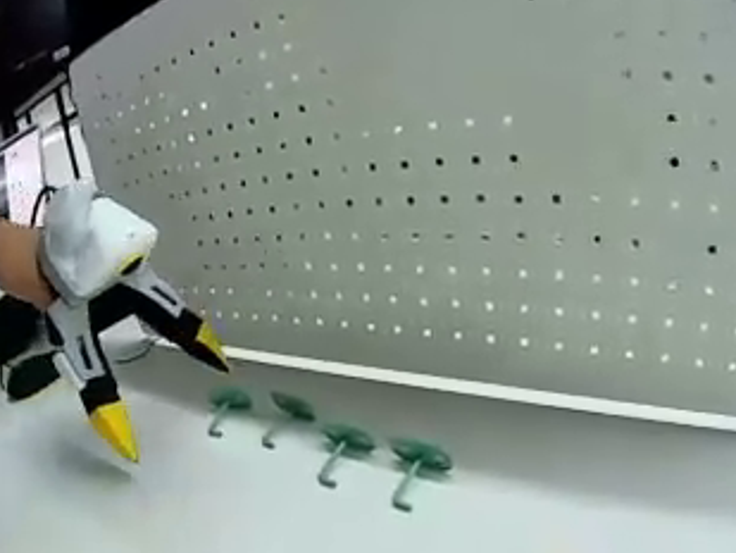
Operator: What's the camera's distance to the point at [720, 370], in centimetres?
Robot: Approx. 27.8 cm
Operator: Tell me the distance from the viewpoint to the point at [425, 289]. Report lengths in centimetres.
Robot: Approx. 37.7 cm
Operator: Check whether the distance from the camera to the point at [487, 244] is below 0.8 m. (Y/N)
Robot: Y
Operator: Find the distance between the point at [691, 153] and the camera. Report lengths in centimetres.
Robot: Approx. 25.1 cm
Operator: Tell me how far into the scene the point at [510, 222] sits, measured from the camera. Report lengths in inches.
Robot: Approx. 12.9 in
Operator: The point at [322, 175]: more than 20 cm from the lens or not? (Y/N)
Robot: Y
